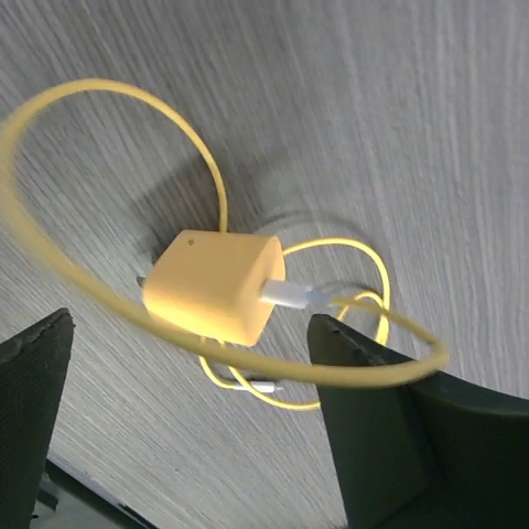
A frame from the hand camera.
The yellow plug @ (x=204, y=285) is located 1.3cm from the end effector's fingertips.
